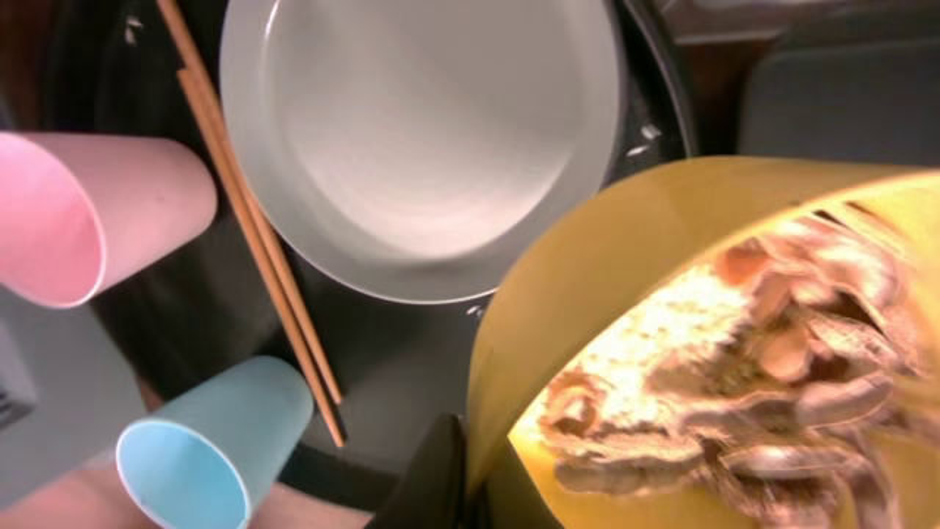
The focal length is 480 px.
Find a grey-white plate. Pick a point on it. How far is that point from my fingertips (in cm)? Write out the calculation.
Where the fingertips would meet: pixel (465, 438), depth ≈ 9.5 cm
Grey-white plate: pixel (426, 110), depth ≈ 22.9 cm
Forward = object depth - fingertip depth = 22.9 - 9.5 = 13.4 cm
Right of the fingertips ≈ -1.9 cm
Down from the fingertips ≈ -10.8 cm
Distance = √(forward² + right² + down²) = √(13.4² + (-1.9)² + (-10.8)²) = 17.3 cm
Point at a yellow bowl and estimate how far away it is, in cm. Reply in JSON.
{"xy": [657, 225], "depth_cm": 7.6}
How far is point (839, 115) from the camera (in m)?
0.191
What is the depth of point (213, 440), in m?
0.230
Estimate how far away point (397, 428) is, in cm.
30.1
